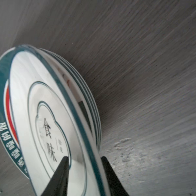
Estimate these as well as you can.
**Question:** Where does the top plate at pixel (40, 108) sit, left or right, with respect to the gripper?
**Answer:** left

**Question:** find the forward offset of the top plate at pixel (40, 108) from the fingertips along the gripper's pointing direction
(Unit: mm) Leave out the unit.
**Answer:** 74

